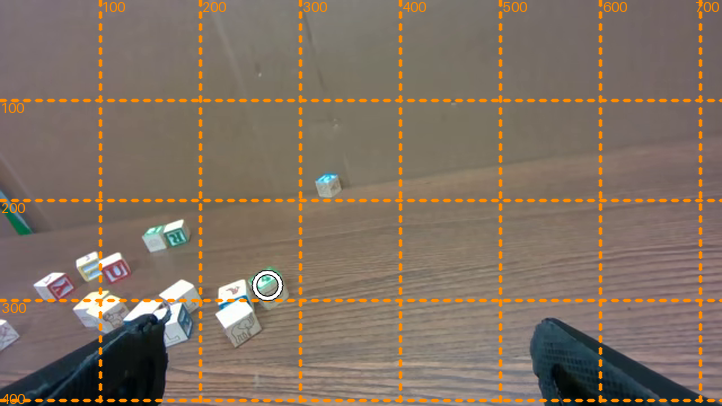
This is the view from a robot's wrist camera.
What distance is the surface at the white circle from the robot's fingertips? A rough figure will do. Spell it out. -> Twelve inches
